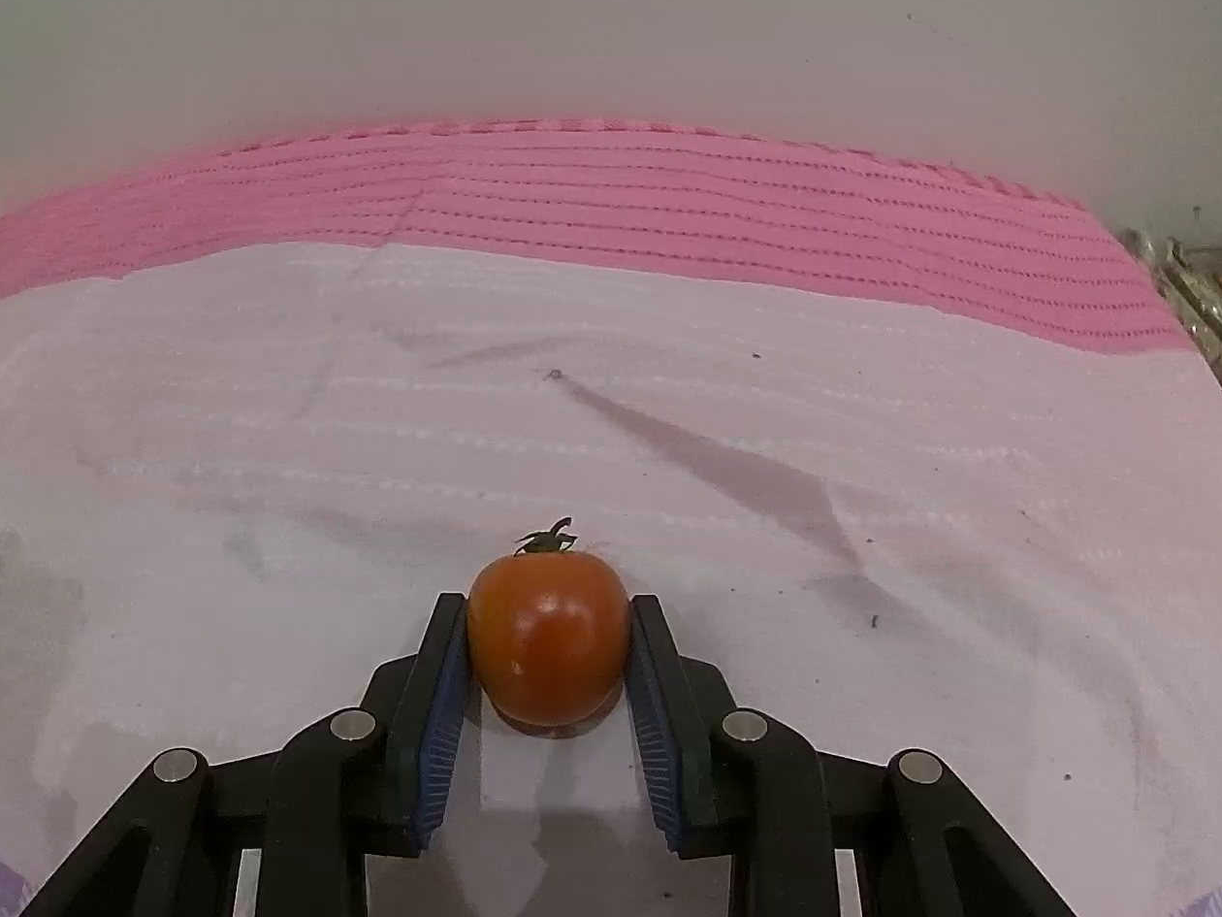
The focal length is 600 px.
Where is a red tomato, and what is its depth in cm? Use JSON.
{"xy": [550, 607], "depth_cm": 10.1}
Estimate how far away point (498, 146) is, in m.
0.286
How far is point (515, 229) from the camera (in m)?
0.231
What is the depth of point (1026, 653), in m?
0.111
